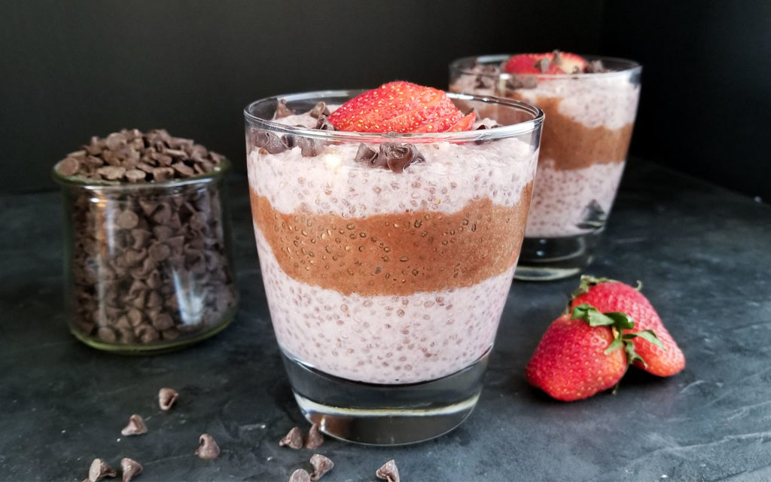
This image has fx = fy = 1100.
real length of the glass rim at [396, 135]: 3.2 inches
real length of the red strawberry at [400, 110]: 1.6 inches
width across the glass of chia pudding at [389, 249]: 2.8 inches
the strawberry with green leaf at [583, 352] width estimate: 1.0 inches
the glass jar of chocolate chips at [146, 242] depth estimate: 14.5 inches
